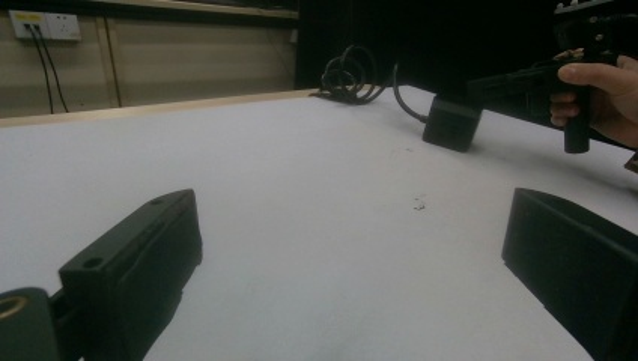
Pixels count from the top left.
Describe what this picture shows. Between two dark gripper fingers, a white tabletop is seen with a black block-shaped object and a coiled black cable towards the back, while a hand on the right holds a dark device.
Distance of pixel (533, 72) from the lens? ~34.9cm
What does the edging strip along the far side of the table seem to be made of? It seems to be made of light-coloured wood.
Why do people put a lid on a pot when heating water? A lid keeps the heat and steam in, so the water boils faster.
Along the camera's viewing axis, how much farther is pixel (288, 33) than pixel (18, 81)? ~64.5cm
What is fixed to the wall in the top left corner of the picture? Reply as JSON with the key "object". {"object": "power outlet"}
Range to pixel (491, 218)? ~28.3cm
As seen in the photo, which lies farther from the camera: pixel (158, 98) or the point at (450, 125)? pixel (158, 98)
